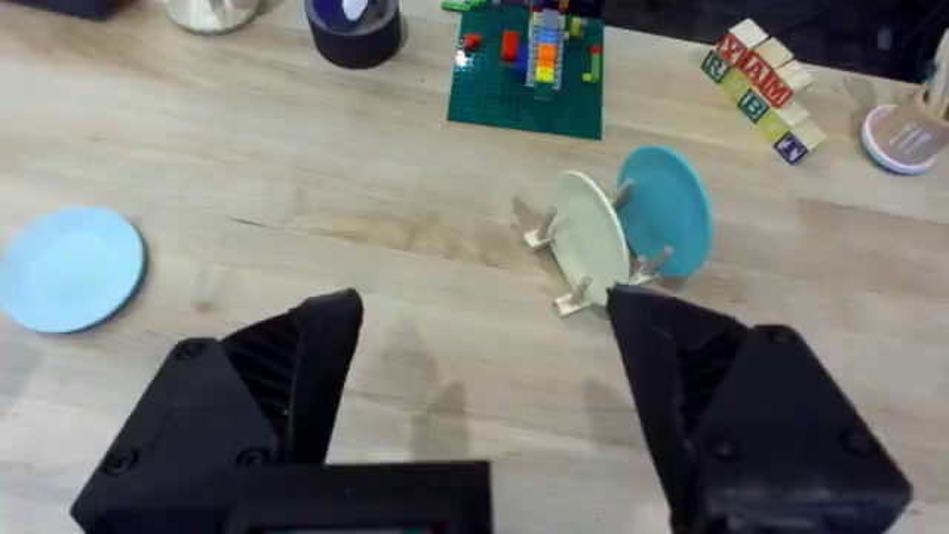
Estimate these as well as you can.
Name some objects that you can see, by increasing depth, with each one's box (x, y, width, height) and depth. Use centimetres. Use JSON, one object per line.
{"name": "white plate", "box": [550, 171, 80, 135], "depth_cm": 43.8}
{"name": "light blue plate", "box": [617, 147, 95, 130], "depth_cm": 45.2}
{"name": "light blue plate", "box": [0, 208, 145, 126], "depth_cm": 46.8}
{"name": "wooden letter block", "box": [759, 61, 54, 46], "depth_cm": 53.3}
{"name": "dark blue tape roll", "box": [305, 0, 97, 68], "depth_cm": 53.8}
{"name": "wooden letter block", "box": [753, 39, 40, 31], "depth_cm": 54.2}
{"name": "wooden letter block", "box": [774, 120, 52, 45], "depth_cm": 54.3}
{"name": "wooden letter block", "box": [716, 19, 51, 46], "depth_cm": 54.9}
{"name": "wooden letter block", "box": [740, 52, 33, 34], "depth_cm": 55.2}
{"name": "wooden letter block", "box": [758, 101, 50, 43], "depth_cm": 56.1}
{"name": "red lego brick", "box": [501, 30, 17, 32], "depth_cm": 56.4}
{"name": "green lego baseplate", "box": [448, 6, 156, 133], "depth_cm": 56.8}
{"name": "wooden letter block", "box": [738, 88, 32, 35], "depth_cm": 57.1}
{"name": "wooden letter block", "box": [721, 68, 31, 34], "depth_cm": 57.9}
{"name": "wooden letter block", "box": [701, 50, 29, 33], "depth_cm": 58.9}

